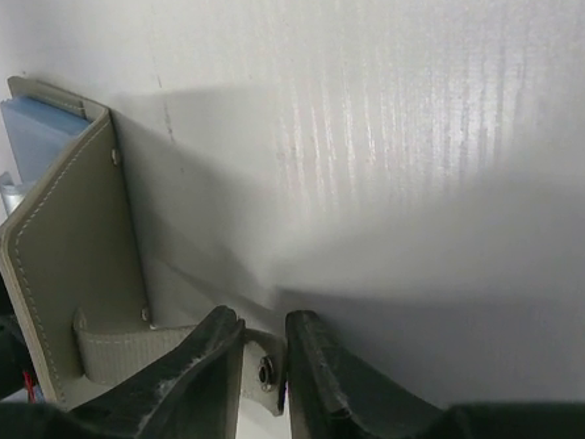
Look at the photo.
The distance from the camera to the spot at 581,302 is 9.2 cm.
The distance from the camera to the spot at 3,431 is 3.1 cm.
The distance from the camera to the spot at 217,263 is 17.2 cm.
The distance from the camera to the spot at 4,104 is 21.1 cm.
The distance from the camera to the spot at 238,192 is 15.0 cm.
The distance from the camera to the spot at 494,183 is 9.5 cm.
